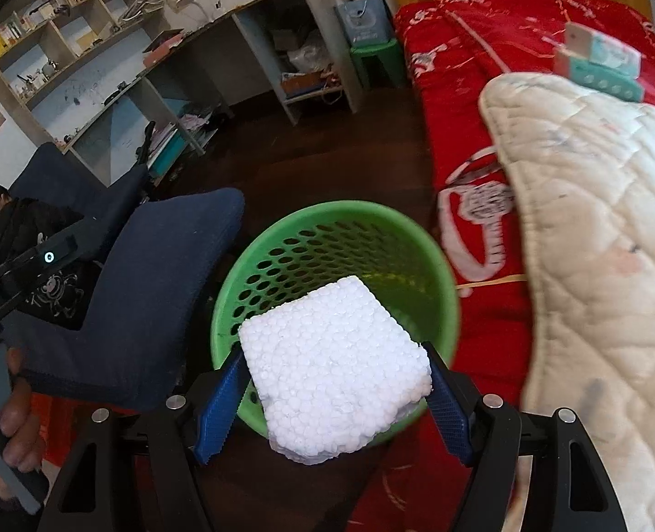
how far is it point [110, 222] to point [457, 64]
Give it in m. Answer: 1.113 m
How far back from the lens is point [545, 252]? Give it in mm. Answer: 149 mm
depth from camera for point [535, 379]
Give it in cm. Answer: 12.5 cm
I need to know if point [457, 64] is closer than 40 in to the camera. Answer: Yes
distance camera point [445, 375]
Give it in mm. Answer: 86 mm
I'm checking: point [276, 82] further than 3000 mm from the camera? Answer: No
